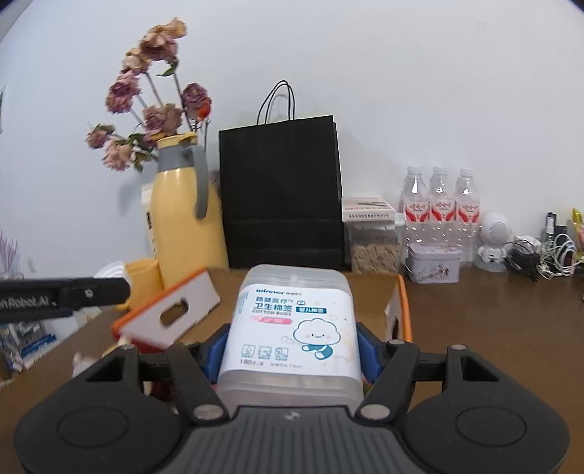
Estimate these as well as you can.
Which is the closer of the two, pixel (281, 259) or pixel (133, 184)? Pixel (281, 259) is in front.
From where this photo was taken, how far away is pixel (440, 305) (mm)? The camera is 424 mm from pixel (440, 305).
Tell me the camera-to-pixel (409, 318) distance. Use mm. Roughly 269 mm.
